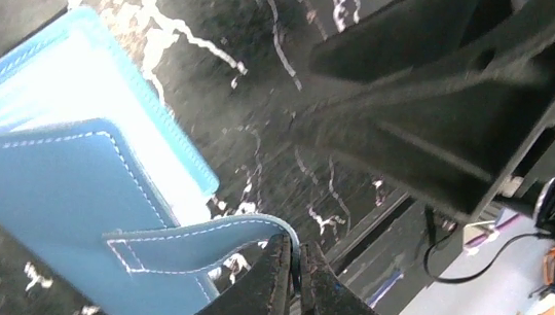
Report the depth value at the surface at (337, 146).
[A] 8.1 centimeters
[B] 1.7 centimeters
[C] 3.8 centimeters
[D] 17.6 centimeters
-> D
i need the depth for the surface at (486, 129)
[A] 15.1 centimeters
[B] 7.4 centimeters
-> A
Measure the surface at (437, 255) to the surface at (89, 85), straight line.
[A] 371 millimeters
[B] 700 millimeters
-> A
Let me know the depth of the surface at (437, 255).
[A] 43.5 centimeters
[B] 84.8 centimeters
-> A
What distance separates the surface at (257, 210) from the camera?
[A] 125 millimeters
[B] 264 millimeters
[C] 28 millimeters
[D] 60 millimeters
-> B
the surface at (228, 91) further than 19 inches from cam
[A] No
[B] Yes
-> A
